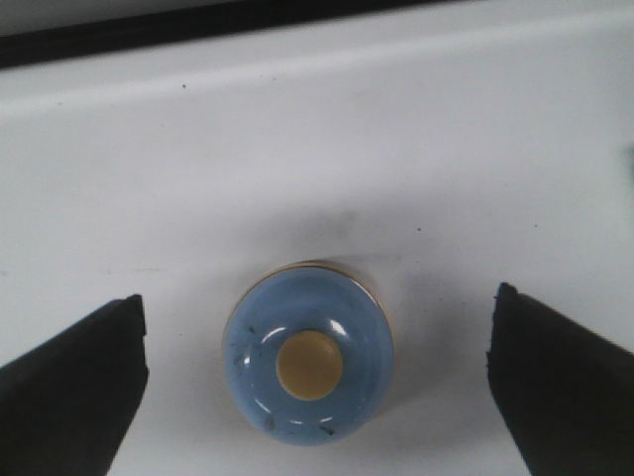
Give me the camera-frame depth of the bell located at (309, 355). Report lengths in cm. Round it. Somewhere near 15 centimetres.
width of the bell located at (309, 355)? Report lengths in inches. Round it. Around 2 inches across.
